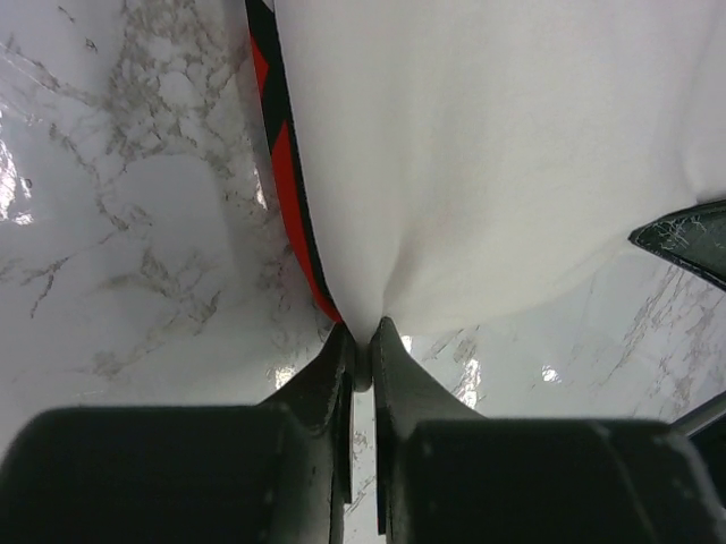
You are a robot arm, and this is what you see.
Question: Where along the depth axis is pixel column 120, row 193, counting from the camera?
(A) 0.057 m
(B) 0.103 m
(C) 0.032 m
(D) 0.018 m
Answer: B

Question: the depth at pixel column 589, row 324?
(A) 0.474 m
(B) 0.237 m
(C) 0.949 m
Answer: B

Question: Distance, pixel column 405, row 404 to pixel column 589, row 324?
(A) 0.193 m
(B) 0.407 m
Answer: A

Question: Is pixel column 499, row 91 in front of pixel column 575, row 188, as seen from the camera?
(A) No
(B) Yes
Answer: B

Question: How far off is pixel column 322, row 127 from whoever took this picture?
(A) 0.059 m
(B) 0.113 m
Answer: B

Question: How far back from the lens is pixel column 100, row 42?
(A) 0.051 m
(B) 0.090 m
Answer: B

